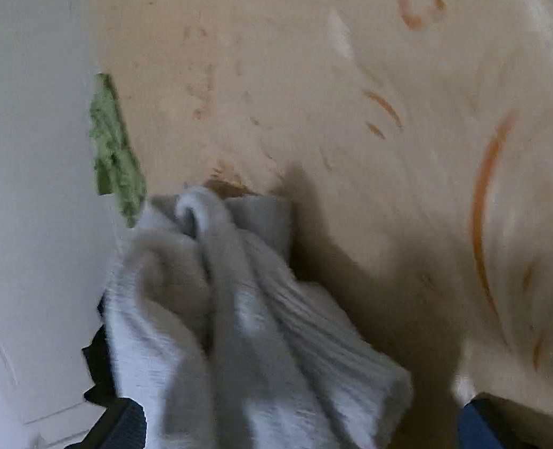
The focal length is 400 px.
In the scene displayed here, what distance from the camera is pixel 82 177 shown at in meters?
0.798

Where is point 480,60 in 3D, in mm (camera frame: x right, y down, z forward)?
(49, -43, 83)

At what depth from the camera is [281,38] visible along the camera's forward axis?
0.161m

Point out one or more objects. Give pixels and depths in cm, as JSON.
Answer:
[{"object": "bedspread", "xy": [542, 134], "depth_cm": 7.4}]

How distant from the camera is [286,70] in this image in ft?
0.538

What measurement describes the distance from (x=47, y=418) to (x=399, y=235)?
1051mm

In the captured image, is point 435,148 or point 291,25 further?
point 291,25

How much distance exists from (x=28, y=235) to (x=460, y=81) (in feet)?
2.951

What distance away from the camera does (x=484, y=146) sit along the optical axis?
3.55 inches

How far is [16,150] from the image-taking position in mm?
716

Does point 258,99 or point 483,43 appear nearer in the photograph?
point 483,43

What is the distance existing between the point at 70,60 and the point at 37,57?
0.260 feet

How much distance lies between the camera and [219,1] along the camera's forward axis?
204 millimetres

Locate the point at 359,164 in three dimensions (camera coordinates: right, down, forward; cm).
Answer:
(2.9, -2.2, 13.9)

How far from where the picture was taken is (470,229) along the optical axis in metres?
0.101

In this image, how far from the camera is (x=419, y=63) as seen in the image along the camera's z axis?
0.334 ft

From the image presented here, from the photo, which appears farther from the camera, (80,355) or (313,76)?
(80,355)

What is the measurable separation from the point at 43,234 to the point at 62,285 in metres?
0.126
